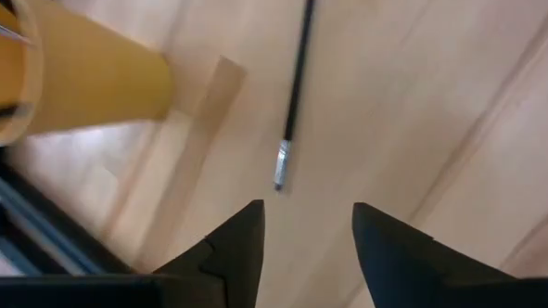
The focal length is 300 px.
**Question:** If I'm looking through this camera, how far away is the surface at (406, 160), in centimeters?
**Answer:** 18.0 centimeters

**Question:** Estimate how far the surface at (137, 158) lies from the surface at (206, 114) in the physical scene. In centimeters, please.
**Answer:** 7.6 centimeters

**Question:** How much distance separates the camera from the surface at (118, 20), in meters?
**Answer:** 0.247 meters

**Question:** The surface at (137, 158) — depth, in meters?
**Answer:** 0.253 meters

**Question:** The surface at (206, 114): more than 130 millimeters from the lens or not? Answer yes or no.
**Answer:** yes

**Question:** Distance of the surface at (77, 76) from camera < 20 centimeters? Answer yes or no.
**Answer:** yes

